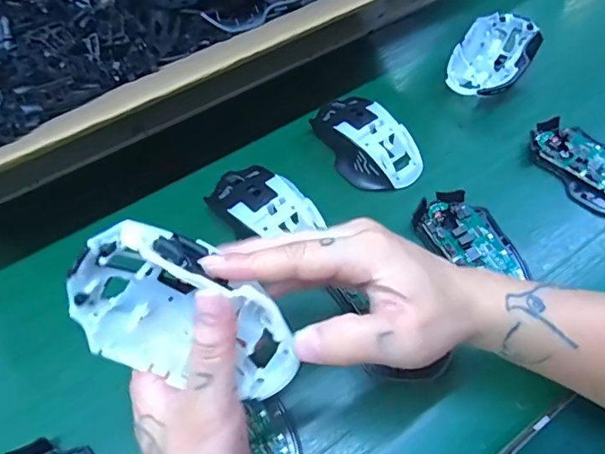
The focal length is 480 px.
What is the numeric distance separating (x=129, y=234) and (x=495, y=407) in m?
0.266

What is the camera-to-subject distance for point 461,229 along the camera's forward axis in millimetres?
385

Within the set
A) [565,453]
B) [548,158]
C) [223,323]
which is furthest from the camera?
[548,158]

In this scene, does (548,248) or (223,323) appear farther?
(548,248)

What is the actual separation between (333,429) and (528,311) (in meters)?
0.155

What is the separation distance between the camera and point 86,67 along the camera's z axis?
415 millimetres

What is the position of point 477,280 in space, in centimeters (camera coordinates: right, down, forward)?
(10.0, 3.1, 26.5)

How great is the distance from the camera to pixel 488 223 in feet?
1.288

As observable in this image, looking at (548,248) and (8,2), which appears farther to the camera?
(8,2)

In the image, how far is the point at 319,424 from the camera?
0.330 meters

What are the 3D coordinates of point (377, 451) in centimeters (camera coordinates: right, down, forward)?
(5.1, 15.0, 32.0)

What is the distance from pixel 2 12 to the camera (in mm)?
416

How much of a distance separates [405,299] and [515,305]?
0.073 meters

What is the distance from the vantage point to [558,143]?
41.3 centimetres

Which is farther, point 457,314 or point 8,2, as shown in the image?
point 8,2

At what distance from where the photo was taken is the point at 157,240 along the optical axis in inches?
9.15

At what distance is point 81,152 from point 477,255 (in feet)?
1.299

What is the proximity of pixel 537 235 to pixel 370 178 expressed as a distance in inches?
5.96

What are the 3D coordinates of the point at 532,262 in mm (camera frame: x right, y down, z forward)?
(189, 29, 376)

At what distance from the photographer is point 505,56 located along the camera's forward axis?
48.6 cm

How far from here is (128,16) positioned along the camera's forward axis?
468mm

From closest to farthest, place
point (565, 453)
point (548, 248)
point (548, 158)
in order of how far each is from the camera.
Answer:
point (565, 453)
point (548, 248)
point (548, 158)

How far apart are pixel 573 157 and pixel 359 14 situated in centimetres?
28.9
